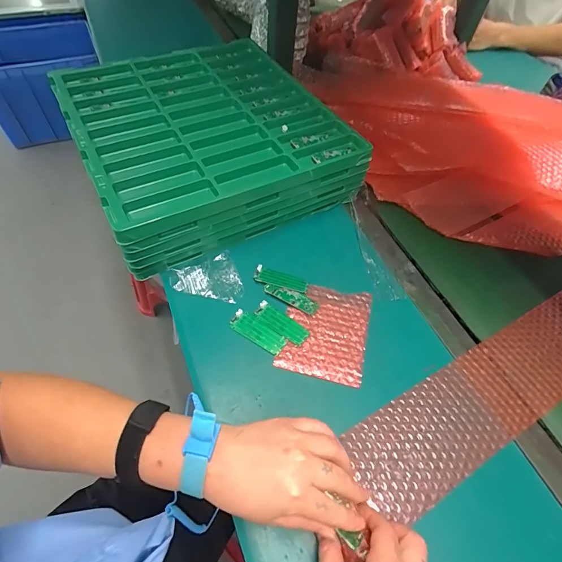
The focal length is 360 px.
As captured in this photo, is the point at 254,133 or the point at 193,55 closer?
the point at 254,133

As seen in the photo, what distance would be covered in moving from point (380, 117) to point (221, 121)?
0.27 metres

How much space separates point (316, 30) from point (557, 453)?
90.2cm

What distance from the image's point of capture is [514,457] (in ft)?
1.23

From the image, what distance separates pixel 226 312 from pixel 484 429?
1.048 ft

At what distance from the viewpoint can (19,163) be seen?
1.72m

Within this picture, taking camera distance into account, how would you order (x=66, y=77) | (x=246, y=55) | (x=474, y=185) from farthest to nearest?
(x=66, y=77) > (x=246, y=55) > (x=474, y=185)

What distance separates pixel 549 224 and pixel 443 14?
0.49m

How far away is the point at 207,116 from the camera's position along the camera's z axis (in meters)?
0.55

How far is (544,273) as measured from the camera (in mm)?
505

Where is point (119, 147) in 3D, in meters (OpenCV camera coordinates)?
(-0.609, -0.501, 1.336)

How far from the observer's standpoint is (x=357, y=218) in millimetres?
548

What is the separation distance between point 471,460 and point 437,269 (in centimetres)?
25.3

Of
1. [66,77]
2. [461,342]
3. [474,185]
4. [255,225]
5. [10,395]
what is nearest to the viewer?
[10,395]

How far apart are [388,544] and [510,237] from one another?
1.479 feet

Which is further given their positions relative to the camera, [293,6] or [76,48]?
[76,48]

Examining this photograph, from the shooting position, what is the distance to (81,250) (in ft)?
5.87

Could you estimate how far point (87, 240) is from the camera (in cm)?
175.8

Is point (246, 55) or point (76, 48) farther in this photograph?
point (76, 48)

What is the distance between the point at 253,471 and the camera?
28.4cm

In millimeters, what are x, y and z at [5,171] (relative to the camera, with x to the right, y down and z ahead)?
(-1300, -516, 1675)

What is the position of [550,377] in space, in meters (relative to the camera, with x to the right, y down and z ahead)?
(0.317, 0.114, 0.419)

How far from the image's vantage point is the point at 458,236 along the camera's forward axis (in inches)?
20.97
